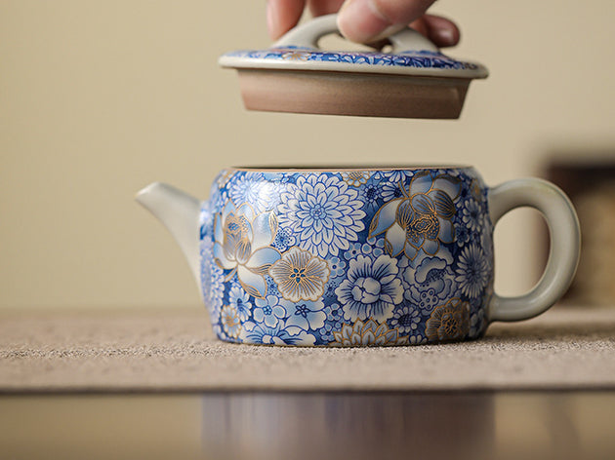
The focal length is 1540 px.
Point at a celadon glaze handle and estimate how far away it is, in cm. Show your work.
Location: (557, 248)
Endpoints: (536, 315), (540, 179)
Apparent span = √((540 - 536)² + (315 - 179)²) = 136 px
True span ≈ 4.3 cm
Distance = focal length · true span / apparent span = 1540 · 4.3 / 136 = 48.7 cm
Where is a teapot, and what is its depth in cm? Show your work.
Location: (359, 252)
Endpoints: (180, 245), (578, 256)
Apparent span = √((578 - 180)² + (256 - 245)²) = 398 px
True span ≈ 11.7 cm
Distance = focal length · true span / apparent span = 1540 · 11.7 / 398 = 45.3 cm
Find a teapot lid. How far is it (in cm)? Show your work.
Location: (352, 75)
Endpoints: (220, 63), (487, 75)
Apparent span = √((487 - 220)² + (75 - 63)²) = 267 px
True span ≈ 8.1 cm
Distance = focal length · true span / apparent span = 1540 · 8.1 / 267 = 46.7 cm
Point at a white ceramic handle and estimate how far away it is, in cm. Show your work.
Location: (330, 26)
Endpoints: (281, 36), (437, 48)
Apparent span = √((437 - 281)² + (48 - 36)²) = 156 px
True span ≈ 5.0 cm
Distance = focal length · true span / apparent span = 1540 · 5.0 / 156 = 49.4 cm
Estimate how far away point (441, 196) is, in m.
0.454
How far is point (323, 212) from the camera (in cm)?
44.5
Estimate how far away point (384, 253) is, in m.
0.444
